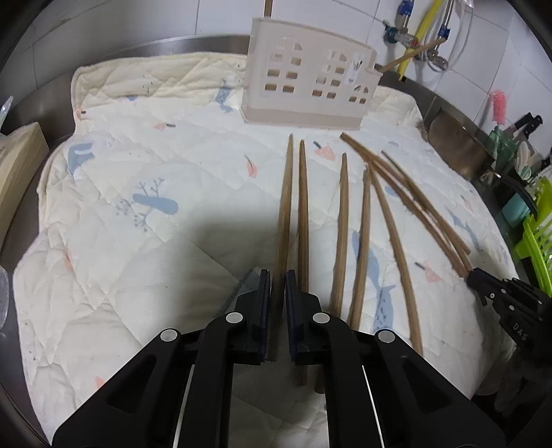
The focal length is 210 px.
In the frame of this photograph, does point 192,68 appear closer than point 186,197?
No

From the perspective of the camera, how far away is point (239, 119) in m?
0.26

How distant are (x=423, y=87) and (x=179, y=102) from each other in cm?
58.4

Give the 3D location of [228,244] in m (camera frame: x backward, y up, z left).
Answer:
(-0.146, -0.015, 0.035)

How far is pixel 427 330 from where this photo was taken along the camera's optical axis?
0.12m

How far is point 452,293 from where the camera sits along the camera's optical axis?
0.484 ft

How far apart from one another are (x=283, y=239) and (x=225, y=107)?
0.760 feet

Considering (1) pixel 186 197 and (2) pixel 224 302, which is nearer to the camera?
(2) pixel 224 302

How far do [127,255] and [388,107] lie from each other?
53.7 centimetres

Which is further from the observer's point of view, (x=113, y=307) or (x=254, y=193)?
(x=254, y=193)

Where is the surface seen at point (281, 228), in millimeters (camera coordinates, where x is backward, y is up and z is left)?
(-160, -5, -2)

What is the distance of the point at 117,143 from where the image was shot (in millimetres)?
188

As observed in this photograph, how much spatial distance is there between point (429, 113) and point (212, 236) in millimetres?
684

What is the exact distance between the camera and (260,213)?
0.17 metres

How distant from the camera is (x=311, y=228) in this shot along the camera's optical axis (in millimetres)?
168

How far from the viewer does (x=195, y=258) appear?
134mm

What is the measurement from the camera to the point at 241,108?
270mm
